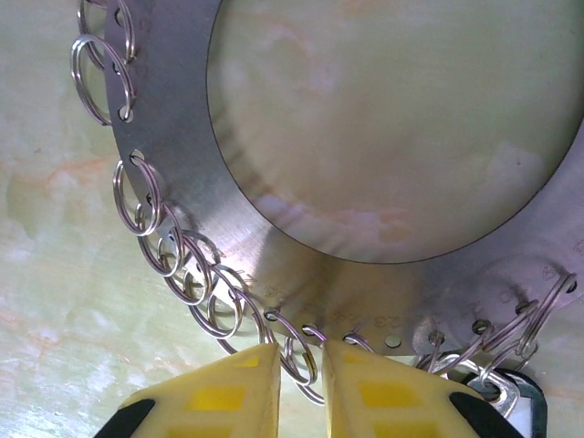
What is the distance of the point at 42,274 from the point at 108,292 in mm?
25

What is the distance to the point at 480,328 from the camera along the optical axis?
9.7 cm

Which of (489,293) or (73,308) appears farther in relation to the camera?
(73,308)

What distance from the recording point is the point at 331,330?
0.343ft

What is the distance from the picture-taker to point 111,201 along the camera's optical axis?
0.349 ft

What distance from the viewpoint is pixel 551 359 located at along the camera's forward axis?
95 millimetres

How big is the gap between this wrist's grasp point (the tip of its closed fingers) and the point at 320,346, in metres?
0.015

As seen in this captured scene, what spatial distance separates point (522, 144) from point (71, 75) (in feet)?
0.393

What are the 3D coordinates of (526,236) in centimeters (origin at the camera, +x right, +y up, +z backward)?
(5.8, -0.4, -8.8)

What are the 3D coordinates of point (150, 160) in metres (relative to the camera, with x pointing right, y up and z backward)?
(-0.041, 0.017, -0.101)

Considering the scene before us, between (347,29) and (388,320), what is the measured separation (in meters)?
0.077

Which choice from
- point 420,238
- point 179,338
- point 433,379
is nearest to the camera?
point 433,379

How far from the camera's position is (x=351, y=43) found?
0.277 ft

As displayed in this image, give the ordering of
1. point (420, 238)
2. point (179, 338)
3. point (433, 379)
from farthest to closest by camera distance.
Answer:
1. point (179, 338)
2. point (420, 238)
3. point (433, 379)

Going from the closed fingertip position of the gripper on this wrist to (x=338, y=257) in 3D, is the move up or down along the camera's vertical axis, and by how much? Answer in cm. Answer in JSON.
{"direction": "up", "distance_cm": 2.6}

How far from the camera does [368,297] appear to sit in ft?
0.328

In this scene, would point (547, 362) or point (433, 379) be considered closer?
point (433, 379)

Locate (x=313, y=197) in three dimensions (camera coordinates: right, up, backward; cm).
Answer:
(0.5, 0.6, -9.6)

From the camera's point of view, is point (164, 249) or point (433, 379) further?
point (164, 249)

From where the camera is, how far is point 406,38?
82 millimetres

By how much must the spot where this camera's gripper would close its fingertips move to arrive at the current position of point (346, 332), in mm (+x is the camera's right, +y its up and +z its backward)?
(13, 3, -11)

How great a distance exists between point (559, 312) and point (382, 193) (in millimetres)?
56

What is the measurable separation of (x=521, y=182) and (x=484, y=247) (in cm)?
1.8

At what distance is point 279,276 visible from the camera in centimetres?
10.3

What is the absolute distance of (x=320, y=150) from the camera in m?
0.092

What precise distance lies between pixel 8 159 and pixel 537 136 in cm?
14.8

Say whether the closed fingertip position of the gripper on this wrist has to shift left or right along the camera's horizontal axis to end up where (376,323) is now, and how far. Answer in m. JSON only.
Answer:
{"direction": "right", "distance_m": 0.022}
